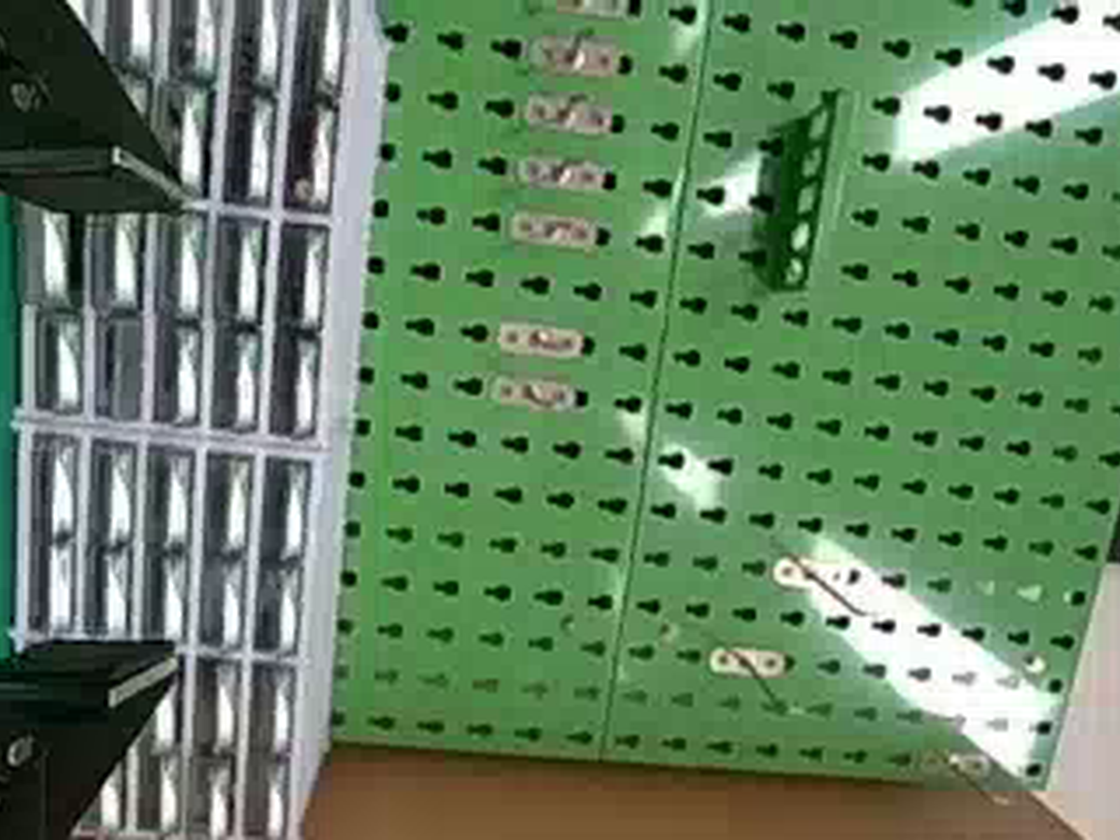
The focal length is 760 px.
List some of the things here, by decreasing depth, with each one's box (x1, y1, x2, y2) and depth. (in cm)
metal pegboard hook: [924, 752, 1015, 808]; 89.9 cm
white drawer organizer: [14, 0, 385, 840]; 60.3 cm

